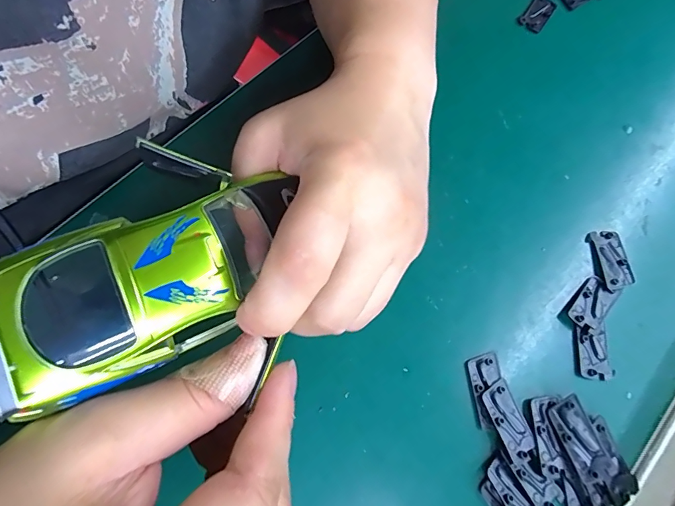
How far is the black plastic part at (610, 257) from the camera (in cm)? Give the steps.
Endpoints: (598, 231), (620, 291)
True size ≈ 3.6 cm
Size in the image = √((620 − 598)² + (291 − 231)²) = 64 px
Focal length ≈ 430 px
Depth = focal length × true size / size in the image = 430 × 3.6 / 64 = 24.2 cm
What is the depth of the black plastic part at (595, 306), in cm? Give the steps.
Endpoints: (601, 280), (576, 326)
True size ≈ 2.8 cm
Size in the image = √((601 − 576)² + (326 − 280)²) = 52 px
Depth = focal length × true size / size in the image = 430 × 2.8 / 52 = 23.2 cm
